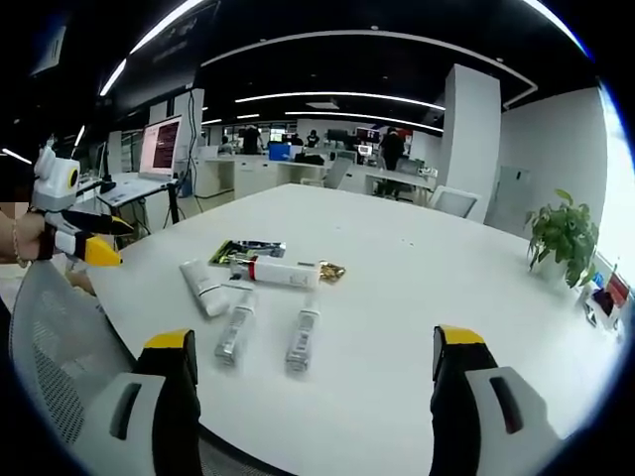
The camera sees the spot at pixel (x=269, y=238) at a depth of 21.8 inches.
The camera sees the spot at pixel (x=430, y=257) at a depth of 20.3 inches.
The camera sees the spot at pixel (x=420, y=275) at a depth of 17.1 inches.
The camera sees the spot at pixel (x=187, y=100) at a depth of 125.3 inches.
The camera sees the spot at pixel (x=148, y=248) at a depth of 17.3 inches.
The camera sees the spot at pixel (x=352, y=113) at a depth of 208.6 inches.
